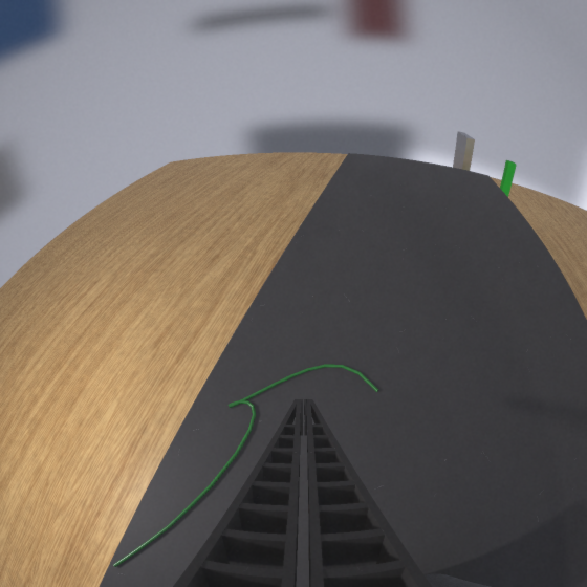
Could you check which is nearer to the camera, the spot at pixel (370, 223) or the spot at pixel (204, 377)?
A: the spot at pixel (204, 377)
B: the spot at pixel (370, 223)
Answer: B
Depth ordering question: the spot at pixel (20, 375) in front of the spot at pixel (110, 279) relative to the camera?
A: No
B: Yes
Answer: B
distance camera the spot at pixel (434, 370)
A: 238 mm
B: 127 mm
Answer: A
